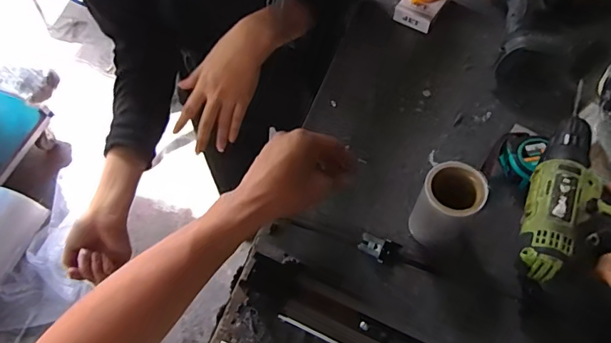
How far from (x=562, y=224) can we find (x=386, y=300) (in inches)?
7.75

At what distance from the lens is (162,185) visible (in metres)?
2.096

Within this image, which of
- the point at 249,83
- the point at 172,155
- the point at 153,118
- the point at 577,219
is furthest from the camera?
the point at 172,155

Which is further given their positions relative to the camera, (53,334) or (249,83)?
(249,83)

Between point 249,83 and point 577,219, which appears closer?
point 577,219

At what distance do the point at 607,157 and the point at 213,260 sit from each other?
0.489m

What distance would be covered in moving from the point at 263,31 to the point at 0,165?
1.891 m

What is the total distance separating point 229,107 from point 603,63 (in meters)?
0.527

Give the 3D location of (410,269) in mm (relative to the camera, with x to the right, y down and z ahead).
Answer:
(120, 112, 522)

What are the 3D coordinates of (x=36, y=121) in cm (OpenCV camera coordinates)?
(-125.1, -23.2, 208.5)

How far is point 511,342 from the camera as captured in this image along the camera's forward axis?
49.0cm

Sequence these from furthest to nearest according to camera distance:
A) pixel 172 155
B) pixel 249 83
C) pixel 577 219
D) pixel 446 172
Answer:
pixel 172 155
pixel 249 83
pixel 446 172
pixel 577 219

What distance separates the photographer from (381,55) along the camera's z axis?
2.123 feet

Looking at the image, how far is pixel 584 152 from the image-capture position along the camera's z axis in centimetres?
47.0

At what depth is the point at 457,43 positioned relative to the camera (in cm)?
70.7

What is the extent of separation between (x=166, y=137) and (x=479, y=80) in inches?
65.57

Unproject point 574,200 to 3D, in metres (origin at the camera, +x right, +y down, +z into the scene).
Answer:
(0.250, 0.027, 0.429)

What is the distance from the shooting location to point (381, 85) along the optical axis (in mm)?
645

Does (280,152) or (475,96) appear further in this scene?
(475,96)

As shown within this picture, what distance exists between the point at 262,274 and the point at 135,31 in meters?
0.394

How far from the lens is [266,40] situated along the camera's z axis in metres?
0.584

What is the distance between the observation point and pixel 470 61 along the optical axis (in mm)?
685

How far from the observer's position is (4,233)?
1830mm
